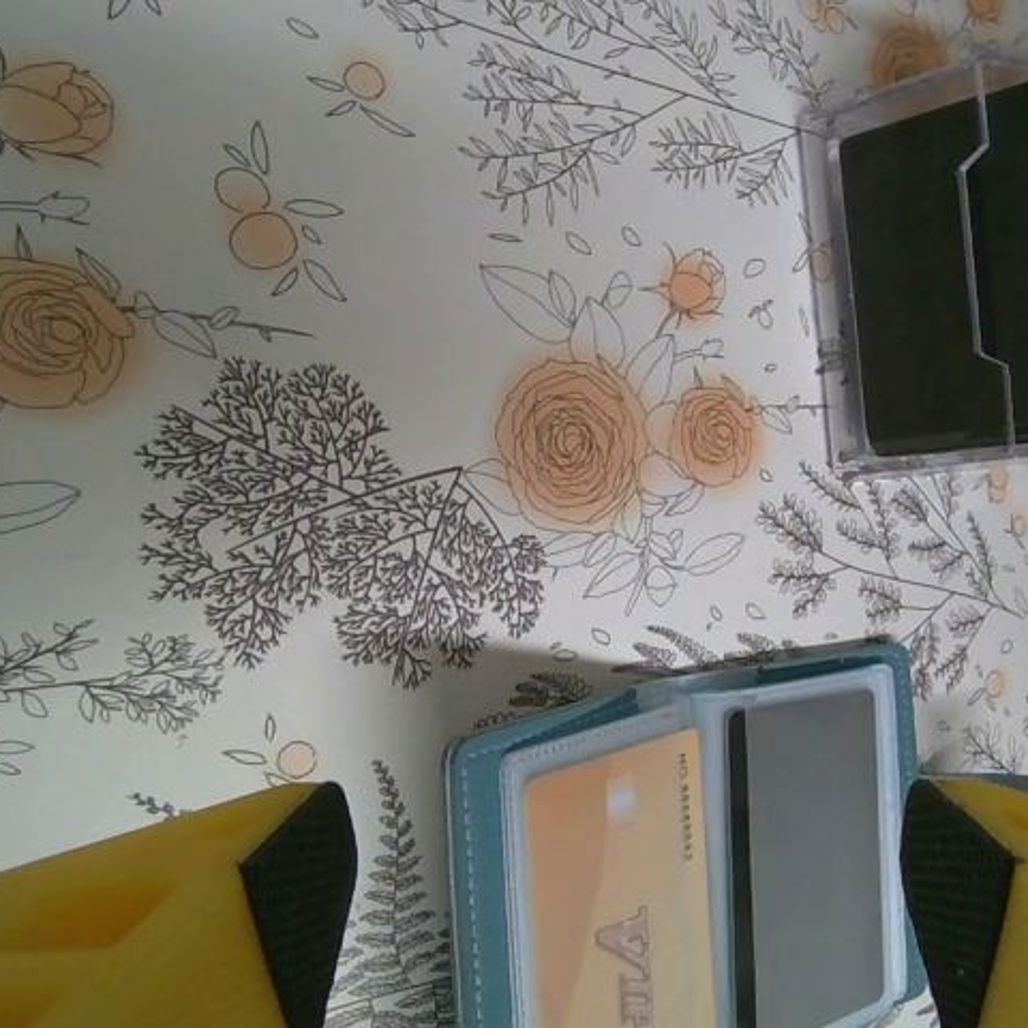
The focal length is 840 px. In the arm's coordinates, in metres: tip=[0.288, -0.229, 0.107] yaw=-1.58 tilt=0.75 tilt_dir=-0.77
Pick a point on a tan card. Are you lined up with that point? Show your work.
Tan card: at (615, 823)
Going straight down, the gripper lands at: (383, 710)
Offset right in the image ≈ 0.039 m
Offset up in the image ≈ -0.023 m
Image right, in the arm's axes = (cos(yaw), sin(yaw)) = (cos(-1.58), sin(-1.58)) = (-0.009, -1.000)
Image up, in the arm's axes = (-sin(yaw), cos(yaw)) = (1.000, -0.009)
Move = offset right · image right + offset up · image up = 0.039 · (-0.009, -1.000) + (-0.023) · (1.000, -0.009) = (-0.023, -0.039) m
Target = tip + move = (0.288, -0.229) + (-0.023, -0.039) = (0.265, -0.268) m
Distance to move = √((-0.023)² + (-0.039)²) = 0.045 m
Lined up (within 0.02 m)? 0.045 ≥ 0.02, so no
